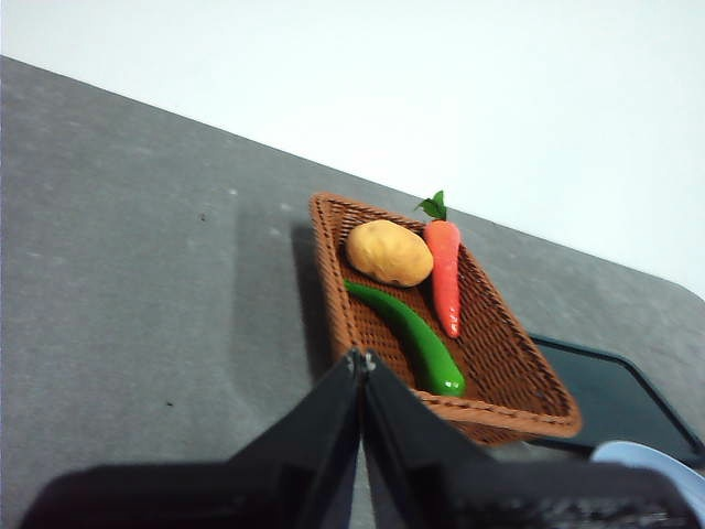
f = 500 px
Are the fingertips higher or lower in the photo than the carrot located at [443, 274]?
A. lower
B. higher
A.

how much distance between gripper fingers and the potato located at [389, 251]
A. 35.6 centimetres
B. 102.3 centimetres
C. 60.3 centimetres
A.

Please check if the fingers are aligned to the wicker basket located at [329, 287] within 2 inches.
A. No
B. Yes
A.

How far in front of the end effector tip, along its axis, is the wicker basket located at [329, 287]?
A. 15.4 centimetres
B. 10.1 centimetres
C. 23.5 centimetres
C.

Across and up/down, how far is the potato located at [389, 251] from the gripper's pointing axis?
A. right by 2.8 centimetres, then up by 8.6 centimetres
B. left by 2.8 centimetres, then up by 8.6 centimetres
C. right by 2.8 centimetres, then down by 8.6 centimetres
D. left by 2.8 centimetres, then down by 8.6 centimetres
C.

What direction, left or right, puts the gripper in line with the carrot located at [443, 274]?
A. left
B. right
B.

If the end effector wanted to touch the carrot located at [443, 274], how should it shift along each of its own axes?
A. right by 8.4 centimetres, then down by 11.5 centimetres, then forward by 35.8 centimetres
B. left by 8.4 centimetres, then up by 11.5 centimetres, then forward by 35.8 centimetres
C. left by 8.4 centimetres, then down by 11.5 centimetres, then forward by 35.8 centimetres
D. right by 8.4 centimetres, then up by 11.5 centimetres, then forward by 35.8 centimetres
A.

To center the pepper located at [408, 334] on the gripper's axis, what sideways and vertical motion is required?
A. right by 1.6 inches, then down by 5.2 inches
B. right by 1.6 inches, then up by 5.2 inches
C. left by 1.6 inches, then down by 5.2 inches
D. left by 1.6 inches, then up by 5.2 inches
A.

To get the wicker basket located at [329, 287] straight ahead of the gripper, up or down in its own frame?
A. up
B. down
B.

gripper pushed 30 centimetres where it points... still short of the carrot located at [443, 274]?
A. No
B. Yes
B.

